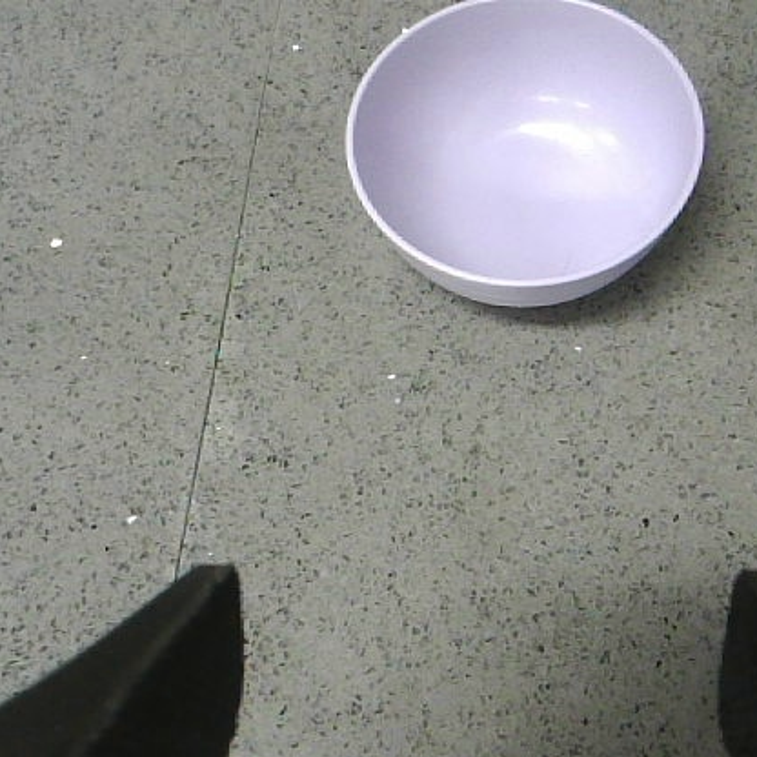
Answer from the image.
Relative to the jaws and in their own frame, the bowl is two centimetres right, four centimetres up and thirty centimetres forward.
